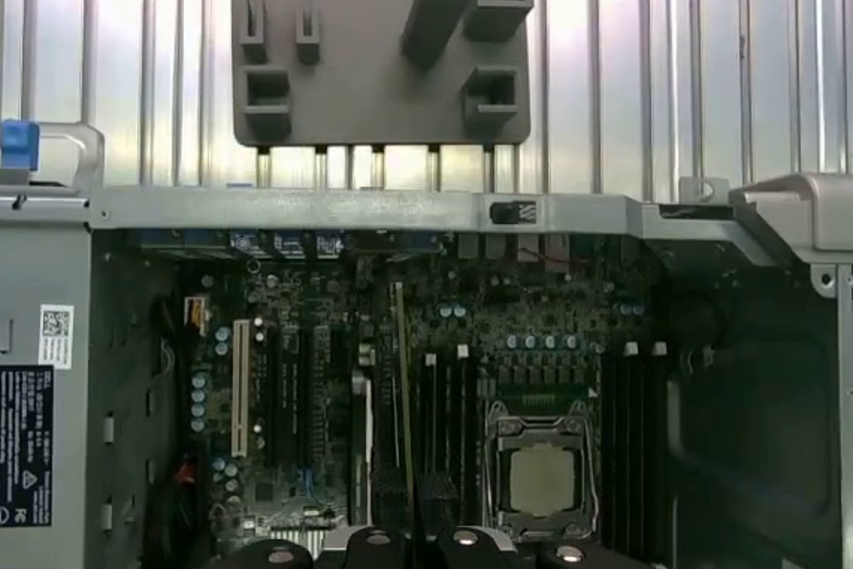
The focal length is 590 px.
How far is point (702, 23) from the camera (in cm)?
44.0
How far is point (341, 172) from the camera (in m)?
0.41
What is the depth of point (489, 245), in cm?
38.6
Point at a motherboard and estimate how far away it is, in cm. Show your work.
Pixel: (383, 375)
Opposite edges: (190, 394), (602, 394)
Size in the image = 602 − 190 = 412 px
Real size ≈ 27.5 cm
Depth = focal length × real size / size in the image = 590 × 27.5 / 412 = 39.4 cm
